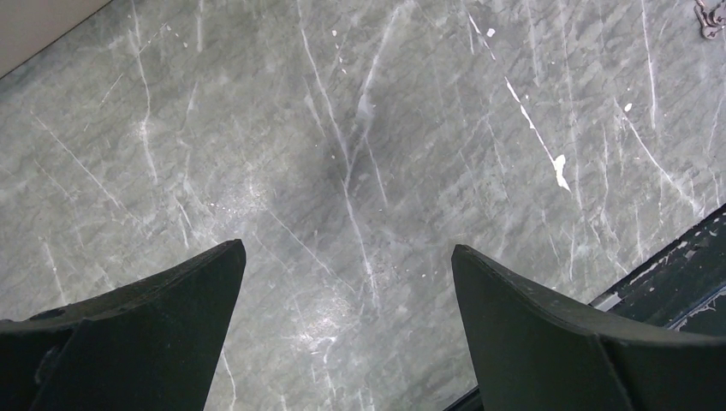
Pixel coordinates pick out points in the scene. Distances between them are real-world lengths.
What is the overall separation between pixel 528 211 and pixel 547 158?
0.158 ft

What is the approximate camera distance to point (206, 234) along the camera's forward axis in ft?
0.955

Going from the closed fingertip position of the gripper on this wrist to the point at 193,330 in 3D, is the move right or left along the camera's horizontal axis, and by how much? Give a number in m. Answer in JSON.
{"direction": "left", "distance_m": 0.043}

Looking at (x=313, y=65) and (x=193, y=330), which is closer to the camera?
(x=193, y=330)

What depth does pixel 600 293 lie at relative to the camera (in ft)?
1.121

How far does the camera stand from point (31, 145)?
0.880ft

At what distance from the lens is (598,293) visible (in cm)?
34.1

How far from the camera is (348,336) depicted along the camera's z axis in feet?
1.034

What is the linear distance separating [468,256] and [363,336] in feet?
0.699

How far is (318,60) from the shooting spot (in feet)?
0.941

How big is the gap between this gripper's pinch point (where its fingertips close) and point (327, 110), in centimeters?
17.2

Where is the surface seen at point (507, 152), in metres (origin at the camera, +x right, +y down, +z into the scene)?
(0.124, -0.047, 0.315)

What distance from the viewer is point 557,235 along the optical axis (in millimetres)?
329

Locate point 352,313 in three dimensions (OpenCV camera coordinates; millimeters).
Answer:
(-8, 90, 313)

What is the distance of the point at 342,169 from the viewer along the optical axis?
0.299 m

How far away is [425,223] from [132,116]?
24.3 cm

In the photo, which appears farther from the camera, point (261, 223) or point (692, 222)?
point (692, 222)

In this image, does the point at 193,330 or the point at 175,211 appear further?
the point at 175,211

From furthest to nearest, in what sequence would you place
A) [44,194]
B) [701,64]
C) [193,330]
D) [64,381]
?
[701,64] → [44,194] → [193,330] → [64,381]

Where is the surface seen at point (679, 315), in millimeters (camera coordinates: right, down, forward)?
(306, 104, 352)

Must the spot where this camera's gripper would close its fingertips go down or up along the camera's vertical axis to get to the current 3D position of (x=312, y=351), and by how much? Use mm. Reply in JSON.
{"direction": "down", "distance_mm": 104}

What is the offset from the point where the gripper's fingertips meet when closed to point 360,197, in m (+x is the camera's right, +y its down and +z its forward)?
(0.005, -0.026, 0.154)

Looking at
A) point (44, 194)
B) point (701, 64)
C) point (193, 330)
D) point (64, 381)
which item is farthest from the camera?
point (701, 64)

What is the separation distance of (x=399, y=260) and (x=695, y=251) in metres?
0.289

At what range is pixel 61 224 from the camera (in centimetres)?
27.7

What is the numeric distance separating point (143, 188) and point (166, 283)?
0.727 feet
